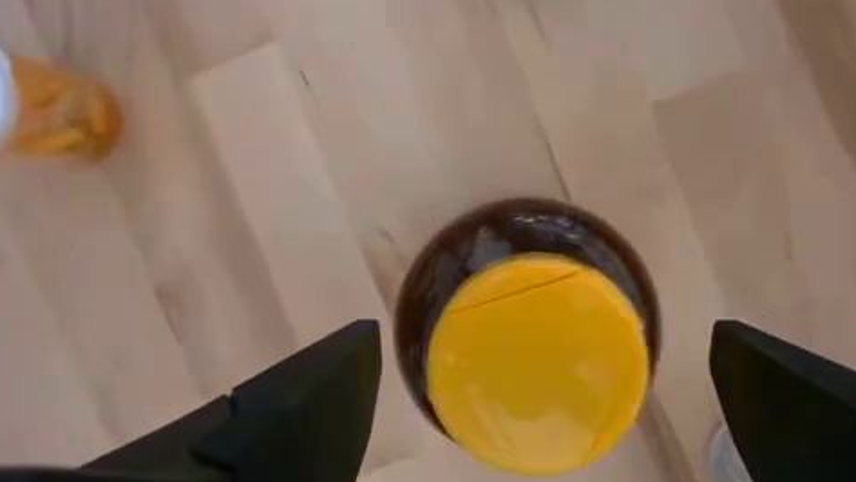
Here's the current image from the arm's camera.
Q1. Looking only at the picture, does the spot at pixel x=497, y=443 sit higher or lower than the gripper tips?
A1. In the picture, the spot at pixel x=497, y=443 appears lower than the gripper tips.

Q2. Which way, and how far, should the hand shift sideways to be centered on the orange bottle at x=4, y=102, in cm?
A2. For the orange bottle at x=4, y=102: 16.8 cm to the left.

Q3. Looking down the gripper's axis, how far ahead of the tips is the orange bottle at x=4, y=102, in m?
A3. That'd be 0.094 m.

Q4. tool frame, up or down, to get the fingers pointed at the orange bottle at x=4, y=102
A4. To aim directly at the orange bottle at x=4, y=102, the end effector must shift, in its own frame, up.

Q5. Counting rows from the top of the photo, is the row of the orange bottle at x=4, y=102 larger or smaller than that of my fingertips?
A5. The row number is smaller for the orange bottle at x=4, y=102.

